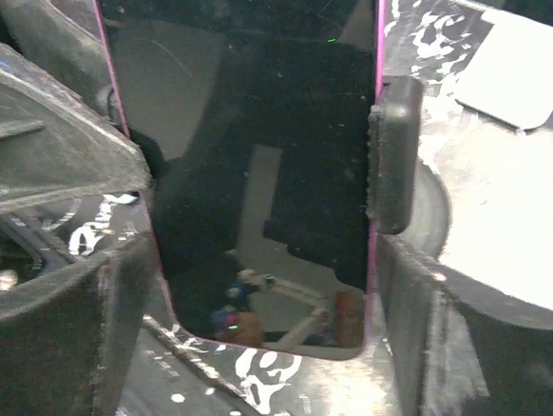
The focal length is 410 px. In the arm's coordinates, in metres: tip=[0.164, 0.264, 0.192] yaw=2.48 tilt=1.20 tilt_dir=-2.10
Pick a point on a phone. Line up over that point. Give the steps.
Phone: at (241, 37)
Where the gripper would land: (264, 240)
Offset right in the picture ≈ 0.020 m (as if seen from straight overhead; perspective puts the point's pixel left of the landing spot)
Offset up in the picture ≈ 0.035 m
Picture right, in the arm's axes = (cos(yaw), sin(yaw)) = (cos(2.48), sin(2.48)) = (-0.789, 0.614)
Picture up, in the arm's axes = (-sin(yaw), cos(yaw)) = (-0.614, -0.789)
Move = offset right · picture right + offset up · picture up = 0.020 · (-0.789, 0.614) + 0.035 · (-0.614, -0.789) = (-0.037, -0.015) m
New position = tip + move = (0.164, 0.264) + (-0.037, -0.015) = (0.127, 0.249) m
Distance to move = √((-0.037)² + (-0.015)²) = 0.040 m
Lined up already (within 0.02 m)? 0.040 ≥ 0.02, so no
